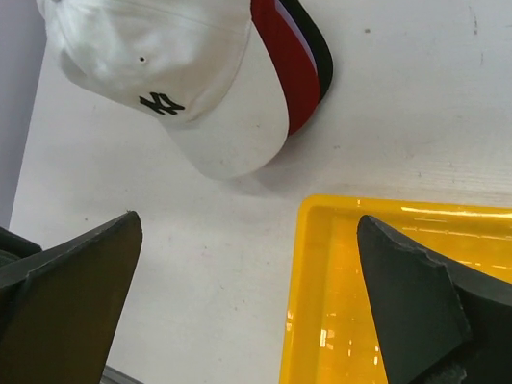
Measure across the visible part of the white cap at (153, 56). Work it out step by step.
Real size: about 15.9 cm
Edge pixels: (69, 78), (256, 30)
Size in pixels = sqrt((256 - 69)^2 + (78 - 30)^2) = 193 px
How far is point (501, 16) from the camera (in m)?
0.366
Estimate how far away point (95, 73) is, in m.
0.291
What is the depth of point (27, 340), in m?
0.079
